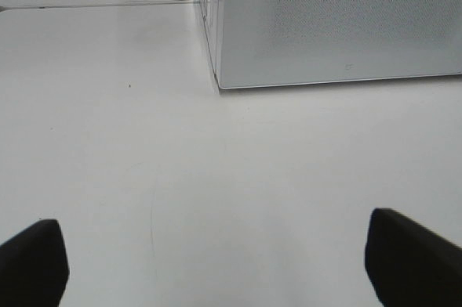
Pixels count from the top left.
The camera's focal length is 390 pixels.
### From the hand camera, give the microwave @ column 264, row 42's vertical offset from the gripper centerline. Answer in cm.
Up 5.0 centimetres

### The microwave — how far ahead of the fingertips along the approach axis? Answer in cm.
Approximately 40.4 centimetres

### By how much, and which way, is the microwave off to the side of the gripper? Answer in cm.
Right 6.4 centimetres

